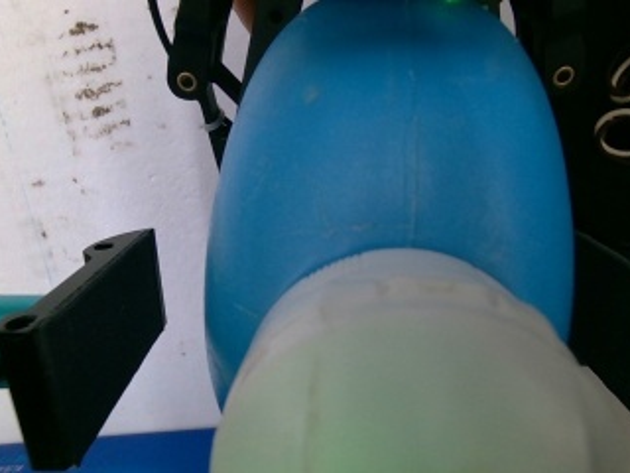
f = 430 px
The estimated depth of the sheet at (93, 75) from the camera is 0.243 metres.
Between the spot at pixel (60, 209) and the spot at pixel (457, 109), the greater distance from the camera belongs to the spot at pixel (60, 209).
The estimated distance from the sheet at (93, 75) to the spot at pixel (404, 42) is 0.228 metres.
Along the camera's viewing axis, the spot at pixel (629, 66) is 0.314 metres out.
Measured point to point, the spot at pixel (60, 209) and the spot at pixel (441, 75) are 0.258 metres apart.
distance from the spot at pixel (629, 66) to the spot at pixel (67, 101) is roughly 0.388 metres
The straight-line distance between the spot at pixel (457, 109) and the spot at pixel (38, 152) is 0.264 metres.
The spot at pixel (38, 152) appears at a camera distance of 0.254 metres.
